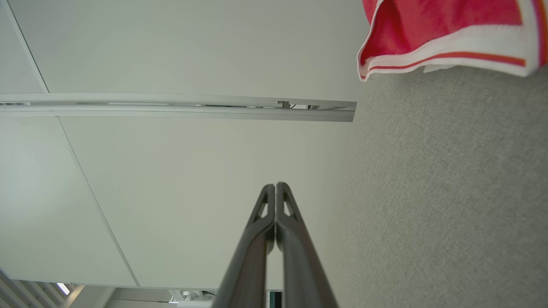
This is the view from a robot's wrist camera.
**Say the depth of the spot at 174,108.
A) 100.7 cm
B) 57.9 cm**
B

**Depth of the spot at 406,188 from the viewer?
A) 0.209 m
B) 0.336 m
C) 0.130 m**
A

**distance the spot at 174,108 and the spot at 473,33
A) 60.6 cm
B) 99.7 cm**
A

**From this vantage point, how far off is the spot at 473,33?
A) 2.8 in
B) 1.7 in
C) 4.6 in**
C

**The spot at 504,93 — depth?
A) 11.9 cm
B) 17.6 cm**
A

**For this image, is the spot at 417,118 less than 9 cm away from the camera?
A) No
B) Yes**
A

